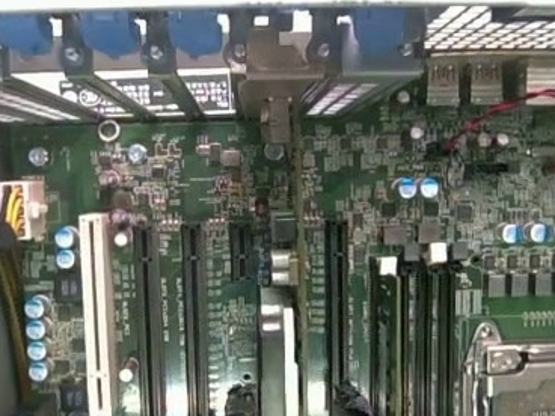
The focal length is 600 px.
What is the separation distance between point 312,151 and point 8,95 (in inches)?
5.03

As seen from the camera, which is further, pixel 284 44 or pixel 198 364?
pixel 198 364

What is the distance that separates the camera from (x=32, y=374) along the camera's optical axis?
24.6 centimetres

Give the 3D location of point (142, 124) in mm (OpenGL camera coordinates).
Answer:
(-58, 36, -254)

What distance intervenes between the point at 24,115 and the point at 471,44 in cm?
16.5

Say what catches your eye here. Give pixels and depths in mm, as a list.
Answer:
- green motherboard (542,210): 264 mm

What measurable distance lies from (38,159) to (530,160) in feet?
0.699

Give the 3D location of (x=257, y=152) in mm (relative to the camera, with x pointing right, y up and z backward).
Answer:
(-9, 23, -257)

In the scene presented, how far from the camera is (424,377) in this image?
10.34 inches

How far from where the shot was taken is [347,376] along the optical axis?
26.1cm

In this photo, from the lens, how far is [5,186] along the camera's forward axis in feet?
0.754

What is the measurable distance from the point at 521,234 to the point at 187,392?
16.1 cm

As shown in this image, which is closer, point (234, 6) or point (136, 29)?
point (234, 6)

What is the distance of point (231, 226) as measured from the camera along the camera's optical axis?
255 millimetres

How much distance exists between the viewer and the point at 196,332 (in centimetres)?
25.8

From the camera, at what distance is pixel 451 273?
256mm

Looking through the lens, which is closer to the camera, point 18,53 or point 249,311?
point 18,53

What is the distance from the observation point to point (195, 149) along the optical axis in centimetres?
25.5
